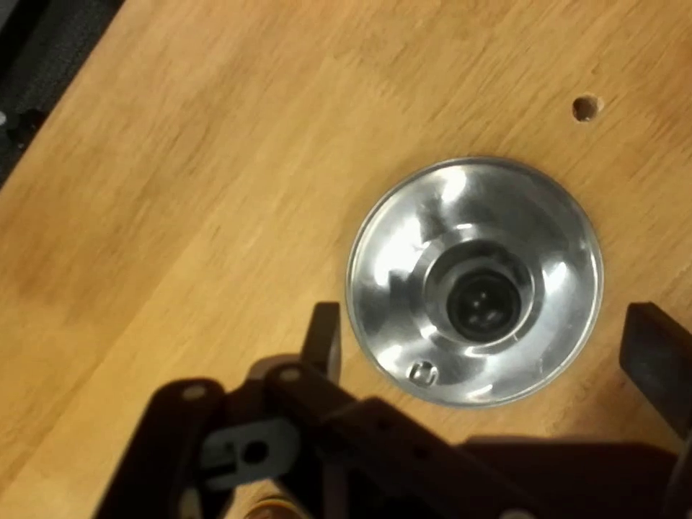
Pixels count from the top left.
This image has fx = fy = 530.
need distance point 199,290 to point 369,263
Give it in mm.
68 mm.
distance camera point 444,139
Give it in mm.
192 mm.
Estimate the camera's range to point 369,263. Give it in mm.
194 mm.
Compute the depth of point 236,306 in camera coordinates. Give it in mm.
211 mm.
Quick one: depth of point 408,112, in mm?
192 mm.
